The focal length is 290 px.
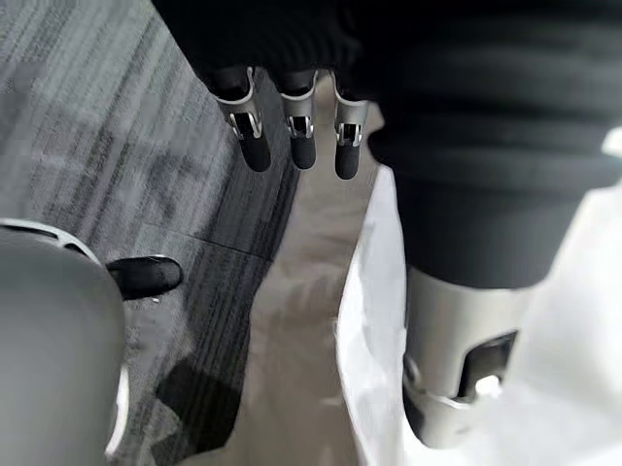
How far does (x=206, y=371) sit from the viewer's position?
0.590 metres

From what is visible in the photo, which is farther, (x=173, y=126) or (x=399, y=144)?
(x=173, y=126)

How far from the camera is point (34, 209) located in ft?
1.629

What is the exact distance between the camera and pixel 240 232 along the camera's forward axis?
2.040 ft

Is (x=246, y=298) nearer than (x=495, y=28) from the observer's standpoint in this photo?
No

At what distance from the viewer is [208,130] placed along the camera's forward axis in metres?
0.604

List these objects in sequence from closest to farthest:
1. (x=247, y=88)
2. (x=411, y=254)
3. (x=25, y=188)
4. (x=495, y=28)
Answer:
(x=495, y=28)
(x=411, y=254)
(x=247, y=88)
(x=25, y=188)

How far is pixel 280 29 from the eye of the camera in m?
0.061

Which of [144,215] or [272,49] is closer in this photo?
[272,49]

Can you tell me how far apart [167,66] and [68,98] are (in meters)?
0.184

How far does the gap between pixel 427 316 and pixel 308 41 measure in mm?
66

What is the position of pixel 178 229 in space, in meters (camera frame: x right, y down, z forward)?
(-0.276, -0.024, 0.577)

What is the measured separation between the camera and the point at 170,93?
0.583 meters

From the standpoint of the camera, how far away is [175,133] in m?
0.582

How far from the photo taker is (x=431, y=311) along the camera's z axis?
67mm

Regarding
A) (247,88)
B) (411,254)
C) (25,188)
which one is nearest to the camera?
(411,254)

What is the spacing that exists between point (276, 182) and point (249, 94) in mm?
531

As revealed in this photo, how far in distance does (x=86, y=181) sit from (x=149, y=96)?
0.648 feet

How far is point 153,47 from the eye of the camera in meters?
0.577

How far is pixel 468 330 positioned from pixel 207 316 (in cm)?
60.2

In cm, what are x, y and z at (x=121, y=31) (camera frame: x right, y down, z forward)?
(-37.7, -40.2, 55.9)

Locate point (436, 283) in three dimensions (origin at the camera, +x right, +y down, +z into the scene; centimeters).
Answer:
(2.5, 0.9, 6.3)

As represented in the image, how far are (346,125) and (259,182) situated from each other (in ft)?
1.683
